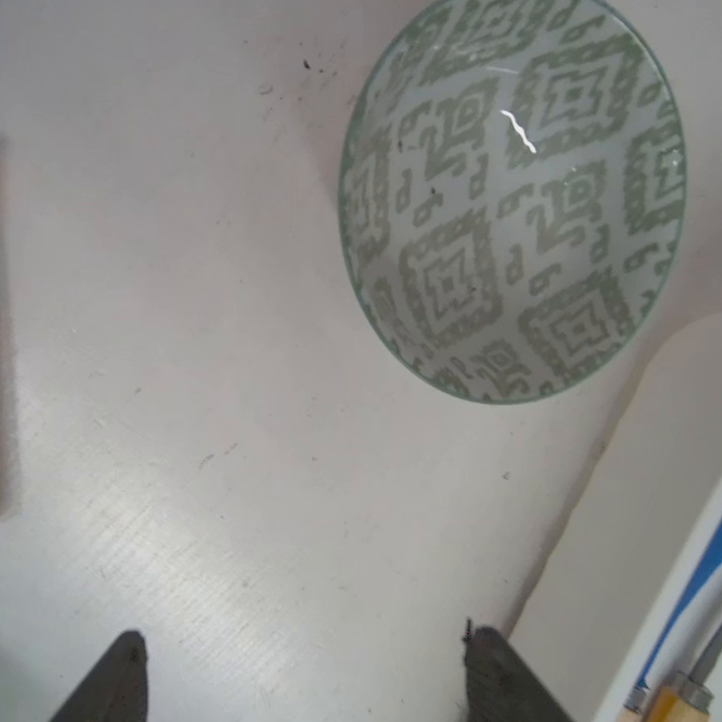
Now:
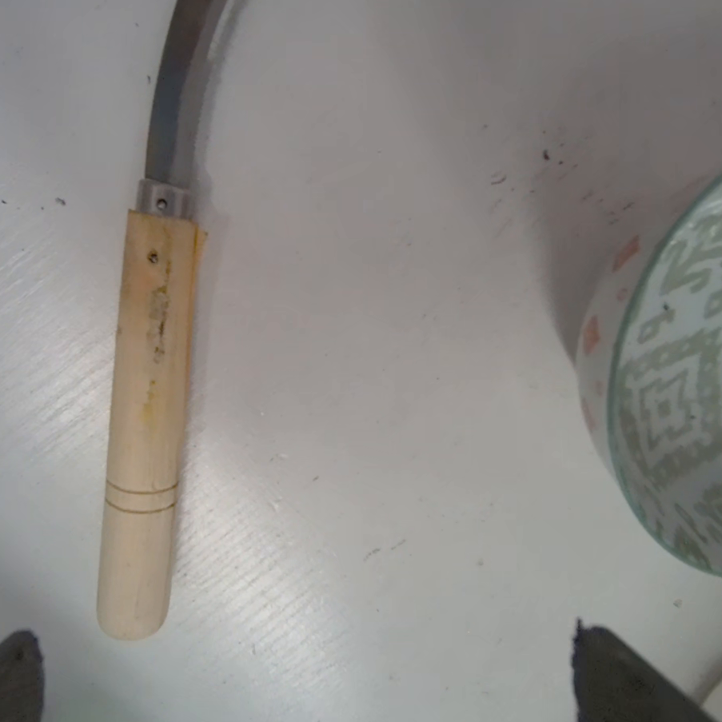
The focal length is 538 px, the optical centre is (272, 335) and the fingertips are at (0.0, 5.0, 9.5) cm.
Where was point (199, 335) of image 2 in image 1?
out of view
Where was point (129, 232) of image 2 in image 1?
out of view
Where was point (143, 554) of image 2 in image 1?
out of view
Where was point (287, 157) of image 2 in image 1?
[59, 79]
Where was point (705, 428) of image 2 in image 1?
[485, 297]
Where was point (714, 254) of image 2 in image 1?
[463, 138]
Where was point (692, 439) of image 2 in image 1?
[475, 307]
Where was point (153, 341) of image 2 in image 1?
out of view
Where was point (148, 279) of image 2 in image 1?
out of view
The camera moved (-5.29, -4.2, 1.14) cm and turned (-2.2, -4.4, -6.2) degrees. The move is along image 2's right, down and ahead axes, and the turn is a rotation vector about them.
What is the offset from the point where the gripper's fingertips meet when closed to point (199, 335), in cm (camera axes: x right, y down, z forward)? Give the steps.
Same point in image 1: out of view, so can't triangulate
Estimated depth ≈ 18.4 cm
Right of the camera = (x - centre x) · depth / focal length = (199 - 272) · 18.4 / 538 = -2.5 cm
Down from the camera = (y - centre y) · depth / focal length = (335 - 335) · 18.4 / 538 = 0.0 cm
From the fingertips = (right, down, depth) - fingertips = (-2.5, 0.0, 18.4) - (0.0, 5.0, 9.5) = (-2.5, -5.0, 8.9) cm
Would the fingertips close on that exact spot? no
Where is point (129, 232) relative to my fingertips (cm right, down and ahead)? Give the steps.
Same point in image 1: out of view, so can't triangulate
Estimated depth ≈ 15.9 cm
Right of the camera = (x - centre x) · depth / focal length = (129 - 272) · 15.9 / 538 = -4.2 cm
Down from the camera = (y - centre y) · depth / focal length = (232 - 335) · 15.9 / 538 = -3.0 cm
From the fingertips = (right, down, depth) - fingertips = (-4.2, -3.0, 15.9) - (0.0, 5.0, 9.5) = (-4.2, -8.0, 6.4) cm
Would the fingertips close on that exact spot? no
